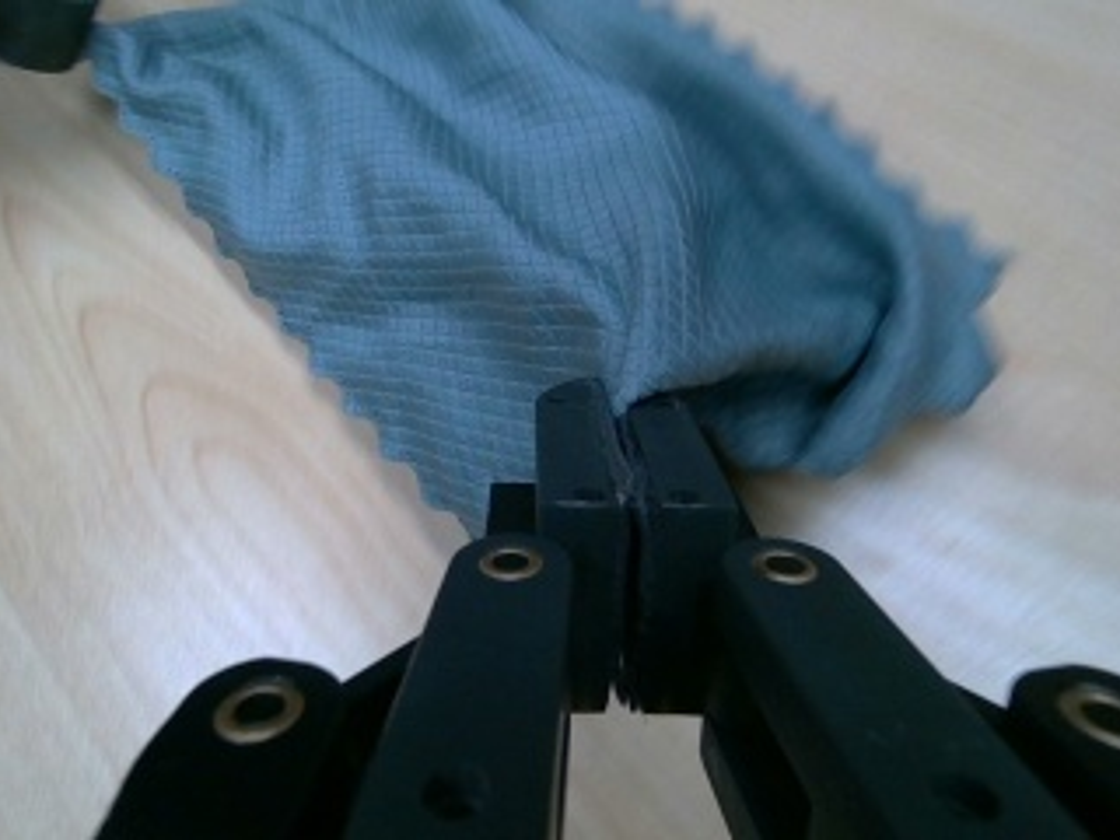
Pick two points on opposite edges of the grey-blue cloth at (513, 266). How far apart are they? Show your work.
True size ~ 16.0 cm
Edges: (243, 266), (995, 266)
Size in pixels = 995 - 243 = 752 px
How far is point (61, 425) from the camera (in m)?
0.17
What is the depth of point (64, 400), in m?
0.17
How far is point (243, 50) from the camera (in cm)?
19.6
